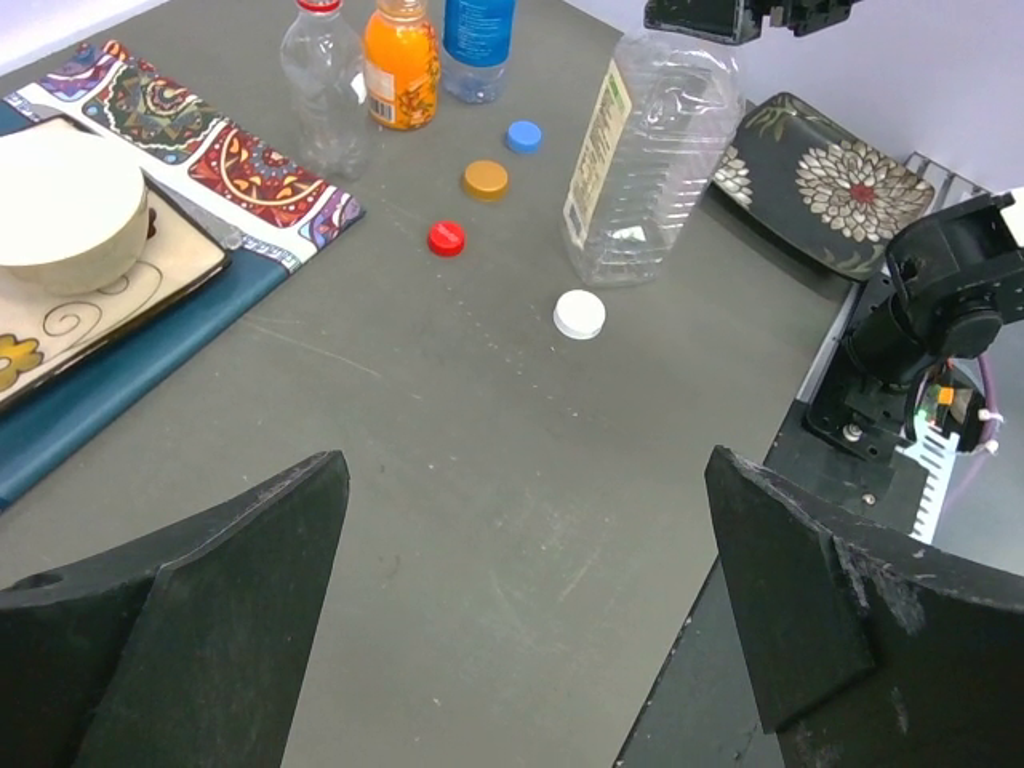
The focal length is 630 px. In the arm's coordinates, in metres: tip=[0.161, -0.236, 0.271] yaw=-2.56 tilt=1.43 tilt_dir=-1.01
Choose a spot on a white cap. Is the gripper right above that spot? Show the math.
White cap: pixel (581, 312)
Going straight down, the gripper lands at: (461, 646)
Offset right in the picture ≈ 0.080 m
Offset up in the picture ≈ 0.245 m
Picture right, in the arm's axes = (cos(yaw), sin(yaw)) = (cos(-2.56), sin(-2.56)) = (-0.836, -0.549)
Picture up, in the arm's axes = (-sin(yaw), cos(yaw)) = (0.549, -0.836)
Move = offset right · picture right + offset up · picture up = 0.080 · (-0.836, -0.549) + 0.245 · (0.549, -0.836) = (0.068, -0.249) m
Target = tip + move = (0.161, -0.236) + (0.068, -0.249) = (0.229, -0.485) m
Length of the move = √(0.068² + (-0.249)²) = 0.258 m
Lined up (within 0.02 m)? 0.258 ≥ 0.02, so no
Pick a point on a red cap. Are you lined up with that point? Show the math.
Red cap: pixel (445, 239)
Going straight down, the gripper lands at: (461, 646)
Offset right in the picture ≈ -0.030 m
Offset up in the picture ≈ 0.304 m
Picture right, in the arm's axes = (cos(yaw), sin(yaw)) = (cos(-2.56), sin(-2.56)) = (-0.836, -0.549)
Picture up, in the arm's axes = (-sin(yaw), cos(yaw)) = (0.549, -0.836)
Move = offset right · picture right + offset up · picture up = -0.030 · (-0.836, -0.549) + 0.304 · (0.549, -0.836) = (0.192, -0.238) m
Target = tip + move = (0.161, -0.236) + (0.192, -0.238) = (0.353, -0.474) m
Length of the move = √(0.192² + (-0.238)²) = 0.306 m
Lined up (within 0.02 m)? 0.306 ≥ 0.02, so no
